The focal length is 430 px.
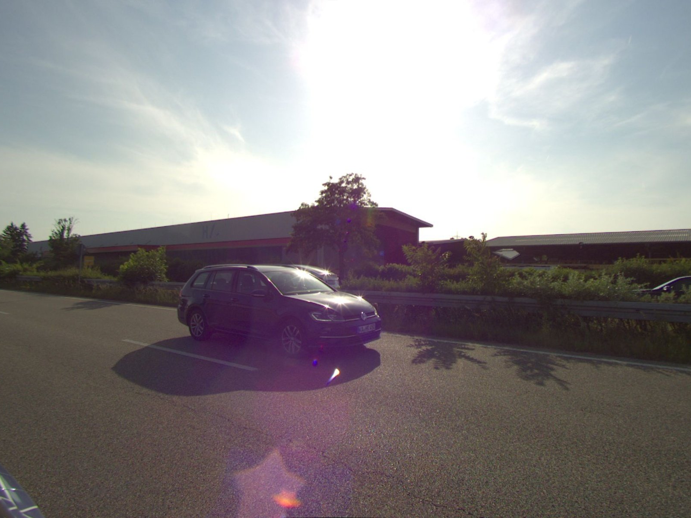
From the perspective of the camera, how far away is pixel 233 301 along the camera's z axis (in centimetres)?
783

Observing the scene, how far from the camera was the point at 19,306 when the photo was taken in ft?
53.6

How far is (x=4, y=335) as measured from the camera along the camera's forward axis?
30.8 feet

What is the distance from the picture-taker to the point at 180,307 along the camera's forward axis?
8546 mm

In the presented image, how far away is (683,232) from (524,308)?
6315 cm

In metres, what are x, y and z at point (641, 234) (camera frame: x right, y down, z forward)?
(40.66, -3.35, 60.32)

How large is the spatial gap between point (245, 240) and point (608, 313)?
5807 cm

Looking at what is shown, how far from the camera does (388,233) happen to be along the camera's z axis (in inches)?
3021

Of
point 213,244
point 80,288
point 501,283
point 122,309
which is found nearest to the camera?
point 501,283

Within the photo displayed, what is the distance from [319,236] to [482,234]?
27.5m

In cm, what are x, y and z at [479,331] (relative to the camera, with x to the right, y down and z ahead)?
(265, 140, 860)

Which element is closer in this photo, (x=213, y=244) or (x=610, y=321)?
(x=610, y=321)

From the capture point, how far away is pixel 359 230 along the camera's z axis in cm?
3650

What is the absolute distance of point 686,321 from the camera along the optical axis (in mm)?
7397

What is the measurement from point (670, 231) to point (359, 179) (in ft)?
156

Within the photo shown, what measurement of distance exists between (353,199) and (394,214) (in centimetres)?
2546

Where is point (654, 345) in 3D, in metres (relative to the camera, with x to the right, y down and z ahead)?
(4.97, 1.35, 7.06)

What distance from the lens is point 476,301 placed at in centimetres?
963

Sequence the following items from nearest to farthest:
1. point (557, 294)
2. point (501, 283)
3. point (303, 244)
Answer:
1. point (557, 294)
2. point (501, 283)
3. point (303, 244)

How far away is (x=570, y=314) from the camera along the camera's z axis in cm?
839

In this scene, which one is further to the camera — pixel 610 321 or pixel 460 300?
pixel 460 300

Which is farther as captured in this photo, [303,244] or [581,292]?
[303,244]

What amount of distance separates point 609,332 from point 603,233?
67.8 meters
